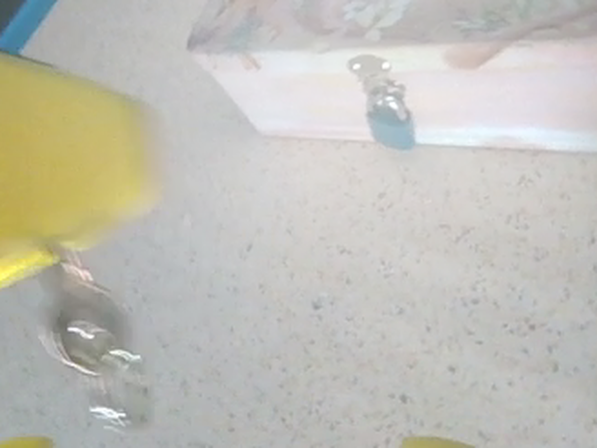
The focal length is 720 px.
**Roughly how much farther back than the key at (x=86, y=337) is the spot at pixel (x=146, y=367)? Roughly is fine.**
31 cm

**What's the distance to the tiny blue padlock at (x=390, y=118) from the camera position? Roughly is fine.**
39 cm

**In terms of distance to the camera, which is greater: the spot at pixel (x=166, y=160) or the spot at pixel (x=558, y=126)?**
the spot at pixel (x=166, y=160)

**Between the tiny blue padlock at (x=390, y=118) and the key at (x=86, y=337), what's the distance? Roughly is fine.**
30 cm

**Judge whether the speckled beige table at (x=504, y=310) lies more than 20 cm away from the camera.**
yes

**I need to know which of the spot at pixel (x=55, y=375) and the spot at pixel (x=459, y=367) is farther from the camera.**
the spot at pixel (x=55, y=375)

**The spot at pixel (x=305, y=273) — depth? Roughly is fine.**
41 cm

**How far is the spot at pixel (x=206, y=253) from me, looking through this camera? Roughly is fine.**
45 cm

